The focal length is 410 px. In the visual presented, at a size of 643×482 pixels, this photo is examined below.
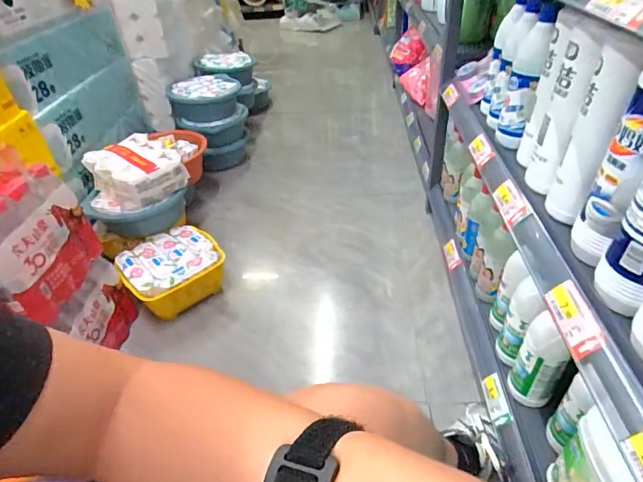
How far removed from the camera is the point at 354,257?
1.212 meters

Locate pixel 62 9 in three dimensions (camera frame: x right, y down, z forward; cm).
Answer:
(-67.4, -60.3, 107.9)

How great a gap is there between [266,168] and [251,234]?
367 millimetres

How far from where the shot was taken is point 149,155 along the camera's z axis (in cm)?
102.9

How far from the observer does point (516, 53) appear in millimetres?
678

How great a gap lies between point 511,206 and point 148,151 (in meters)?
0.847

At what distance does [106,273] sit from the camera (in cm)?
92.9

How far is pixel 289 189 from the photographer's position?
154.8cm

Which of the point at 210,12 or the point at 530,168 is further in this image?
the point at 210,12

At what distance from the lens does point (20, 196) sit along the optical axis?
2.329 feet

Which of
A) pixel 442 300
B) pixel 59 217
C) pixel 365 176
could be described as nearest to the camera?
pixel 59 217

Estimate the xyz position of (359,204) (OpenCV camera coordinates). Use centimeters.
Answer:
(13.5, -12.8, 146.3)

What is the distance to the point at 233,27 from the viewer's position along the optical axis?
6.467 ft

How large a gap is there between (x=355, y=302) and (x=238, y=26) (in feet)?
5.155

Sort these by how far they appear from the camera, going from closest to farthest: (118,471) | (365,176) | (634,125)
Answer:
(118,471)
(634,125)
(365,176)

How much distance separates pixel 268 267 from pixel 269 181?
0.485 meters

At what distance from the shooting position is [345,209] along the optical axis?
1.425 meters

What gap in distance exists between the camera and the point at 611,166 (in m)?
0.435

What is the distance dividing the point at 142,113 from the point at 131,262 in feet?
2.279

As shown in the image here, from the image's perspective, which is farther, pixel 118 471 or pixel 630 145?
pixel 630 145

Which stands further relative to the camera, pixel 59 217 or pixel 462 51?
pixel 462 51

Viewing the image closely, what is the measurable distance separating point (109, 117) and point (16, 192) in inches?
24.11

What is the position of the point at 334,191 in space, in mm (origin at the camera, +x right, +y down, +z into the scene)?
(46, -179, 1506)
